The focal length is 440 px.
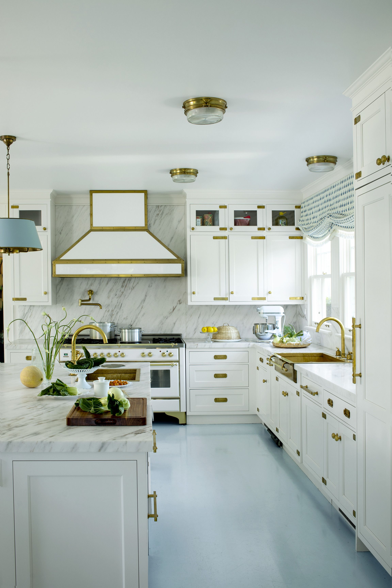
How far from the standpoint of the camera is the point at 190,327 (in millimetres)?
5422

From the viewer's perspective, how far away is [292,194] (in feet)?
16.6

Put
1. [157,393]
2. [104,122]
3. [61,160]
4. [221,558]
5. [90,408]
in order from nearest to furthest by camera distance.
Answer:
[90,408]
[221,558]
[104,122]
[61,160]
[157,393]

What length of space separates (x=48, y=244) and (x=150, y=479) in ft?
9.54

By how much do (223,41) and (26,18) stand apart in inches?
33.2

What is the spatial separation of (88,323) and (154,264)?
1161 millimetres

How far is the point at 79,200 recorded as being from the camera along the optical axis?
17.2 feet

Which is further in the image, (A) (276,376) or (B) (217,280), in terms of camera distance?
(B) (217,280)

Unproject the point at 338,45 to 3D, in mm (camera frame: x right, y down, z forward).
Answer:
(661, -1155, 2053)

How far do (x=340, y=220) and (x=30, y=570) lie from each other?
334 cm

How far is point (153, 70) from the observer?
226 cm

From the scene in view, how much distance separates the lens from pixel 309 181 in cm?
459

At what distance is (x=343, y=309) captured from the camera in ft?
13.4

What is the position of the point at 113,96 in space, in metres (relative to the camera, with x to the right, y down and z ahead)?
(-0.48, -1.14, 2.56)

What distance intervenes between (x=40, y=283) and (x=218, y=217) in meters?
2.14

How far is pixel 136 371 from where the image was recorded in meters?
3.05

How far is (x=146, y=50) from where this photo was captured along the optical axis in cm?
208

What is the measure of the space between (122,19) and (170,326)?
388 cm

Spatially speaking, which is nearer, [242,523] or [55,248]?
[242,523]

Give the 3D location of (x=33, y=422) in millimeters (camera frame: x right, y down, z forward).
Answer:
(-710, 562, 1935)

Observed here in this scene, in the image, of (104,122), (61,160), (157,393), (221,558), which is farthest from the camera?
(157,393)

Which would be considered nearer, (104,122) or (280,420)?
(104,122)

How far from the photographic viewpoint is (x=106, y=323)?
499 cm
